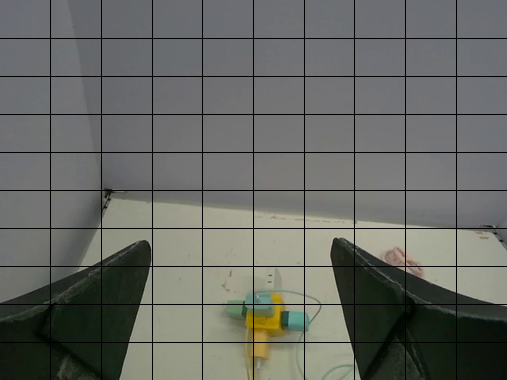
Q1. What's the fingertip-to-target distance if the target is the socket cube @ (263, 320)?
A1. 0.43 meters

